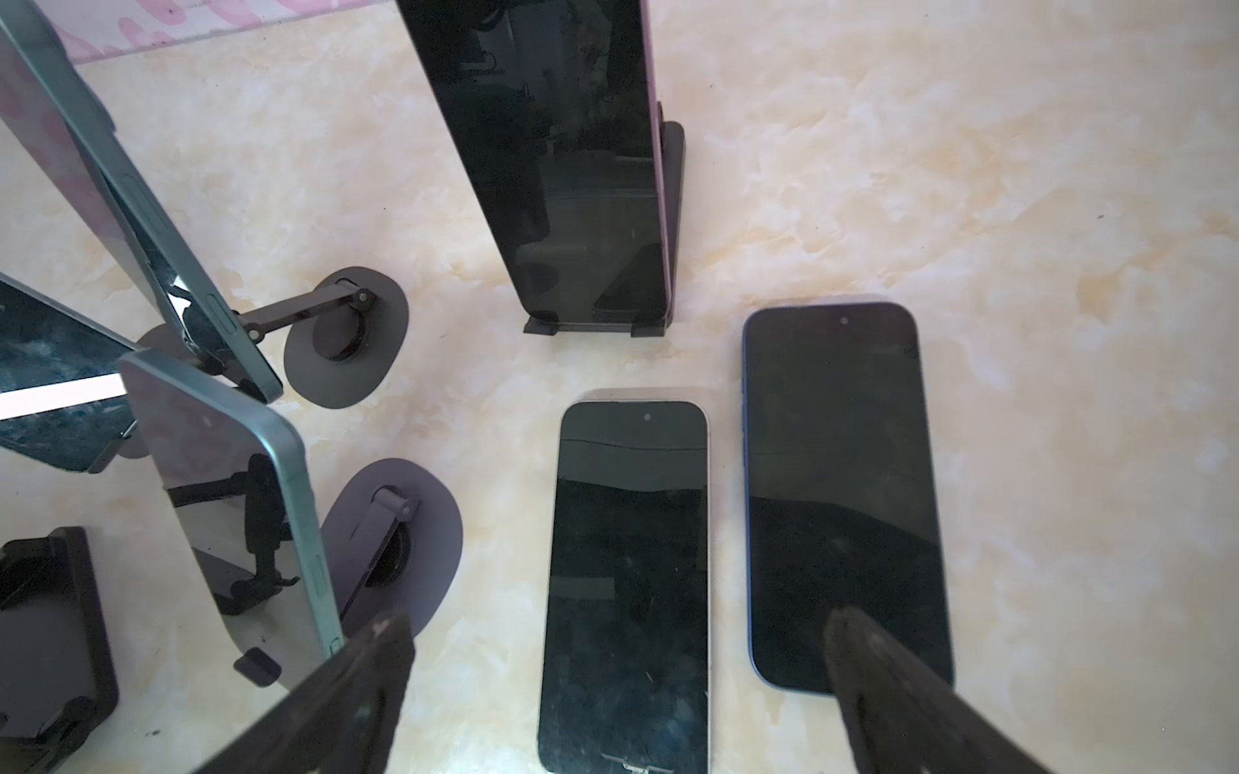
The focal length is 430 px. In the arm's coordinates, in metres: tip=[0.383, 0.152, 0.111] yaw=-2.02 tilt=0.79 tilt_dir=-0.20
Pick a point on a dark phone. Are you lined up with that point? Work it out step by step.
Dark phone: at (539, 76)
Where the gripper would land if lowered vertically: (664, 585)
Error right in the image: about -0.020 m
Error up in the image: about 0.143 m
Image right, in the arm's axes = (cos(yaw), sin(yaw)) = (cos(-2.02), sin(-2.02)) = (-0.434, -0.901)
Image up, in the arm's axes = (-sin(yaw), cos(yaw)) = (0.901, -0.434)
Move = error right * image right + error up * image up = -0.020 * (-0.434, -0.901) + 0.143 * (0.901, -0.434) = (0.138, -0.044) m
Target = tip + move = (0.383, 0.152) + (0.138, -0.044) = (0.521, 0.108) m
Length of the move = sqrt(0.138^2 + (-0.044)^2) = 0.145 m
Lined up (within 0.02 m)? 0.145 >= 0.02, so no
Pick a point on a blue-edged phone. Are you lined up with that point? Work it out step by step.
Blue-edged phone: at (226, 447)
Where the gripper would land if lowered vertically: (664, 585)
Error right in the image: about -0.110 m
Error up in the image: about 0.042 m
Image right, in the arm's axes = (cos(yaw), sin(yaw)) = (cos(-2.02), sin(-2.02)) = (-0.434, -0.901)
Image up, in the arm's axes = (-sin(yaw), cos(yaw)) = (0.901, -0.434)
Move = error right * image right + error up * image up = -0.110 * (-0.434, -0.901) + 0.042 * (0.901, -0.434) = (0.086, 0.081) m
Target = tip + move = (0.383, 0.152) + (0.086, 0.081) = (0.469, 0.233) m
Length of the move = sqrt(0.086^2 + 0.081^2) = 0.118 m
Lined up (within 0.02 m)? 0.118 >= 0.02, so no
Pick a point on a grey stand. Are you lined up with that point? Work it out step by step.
Grey stand: at (393, 527)
Where the gripper would land if lowered vertically: (664, 585)
Error right in the image: about -0.131 m
Error up in the image: about 0.022 m
Image right, in the arm's axes = (cos(yaw), sin(yaw)) = (cos(-2.02), sin(-2.02)) = (-0.434, -0.901)
Image up, in the arm's axes = (-sin(yaw), cos(yaw)) = (0.901, -0.434)
Move = error right * image right + error up * image up = -0.131 * (-0.434, -0.901) + 0.022 * (0.901, -0.434) = (0.077, 0.108) m
Target = tip + move = (0.383, 0.152) + (0.077, 0.108) = (0.460, 0.260) m
Length of the move = sqrt(0.077^2 + 0.108^2) = 0.133 m
Lined up (within 0.02 m)? 0.133 >= 0.02, so no
